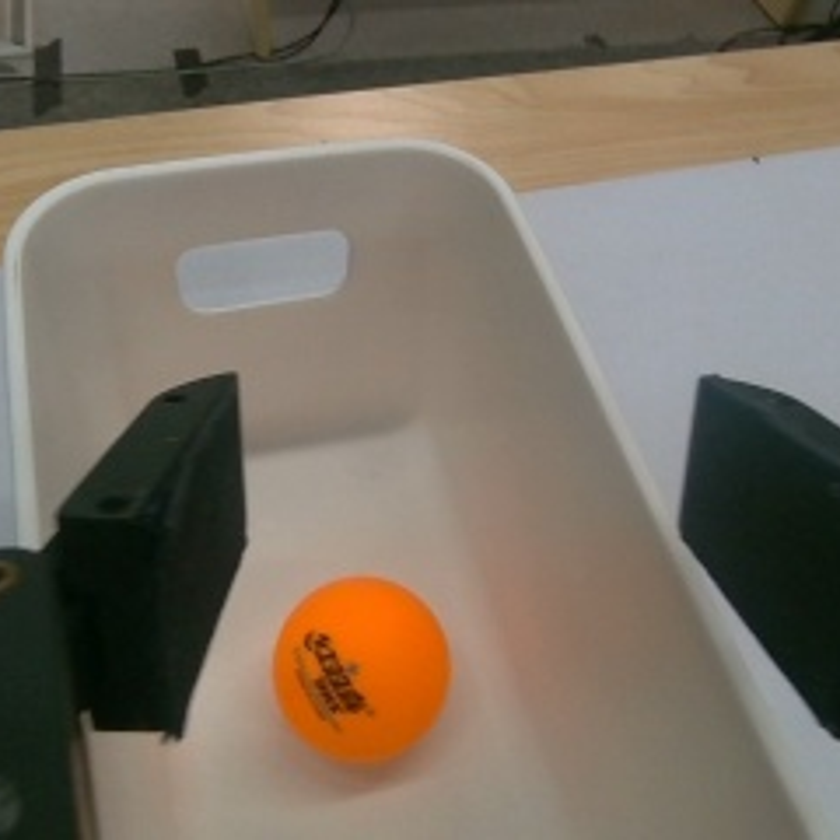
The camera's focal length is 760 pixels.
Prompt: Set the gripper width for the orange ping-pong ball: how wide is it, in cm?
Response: 4.0

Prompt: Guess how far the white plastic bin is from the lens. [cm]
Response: 16.3

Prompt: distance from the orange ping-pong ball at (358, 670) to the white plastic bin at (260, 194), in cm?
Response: 10.6

